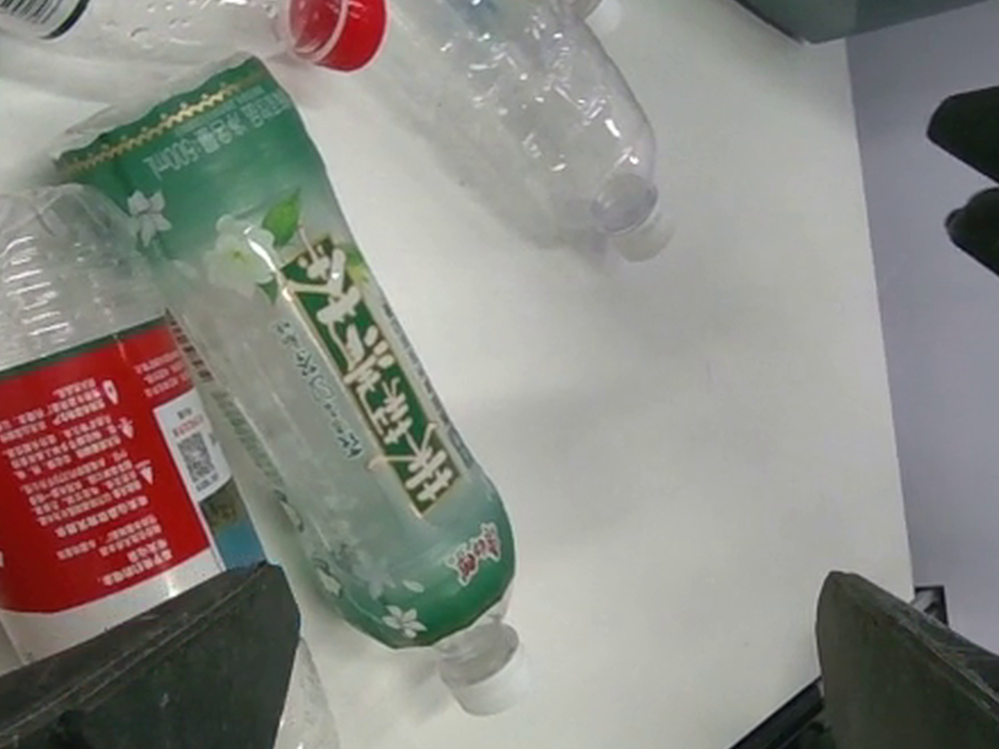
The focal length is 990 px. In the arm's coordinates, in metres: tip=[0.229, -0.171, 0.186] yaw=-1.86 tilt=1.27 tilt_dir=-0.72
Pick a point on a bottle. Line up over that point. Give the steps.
Bottle: pixel (310, 374)
Going straight down, the gripper lands at: (16, 606)
Offset right in the image ≈ 0.048 m
Offset up in the image ≈ 0.064 m
Image right, in the arm's axes = (cos(yaw), sin(yaw)) = (cos(-1.86), sin(-1.86)) = (-0.285, -0.958)
Image up, in the arm's axes = (-sin(yaw), cos(yaw)) = (0.958, -0.285)
Move = offset right · image right + offset up · image up = 0.048 · (-0.285, -0.958) + 0.064 · (0.958, -0.285) = (0.048, -0.064) m
New position = tip + move = (0.229, -0.171) + (0.048, -0.064) = (0.277, -0.235) m
Length of the move = √(0.048² + (-0.064)²) = 0.080 m
Lined up before moving (within 0.02 m)? 0.080 ≥ 0.02, so no
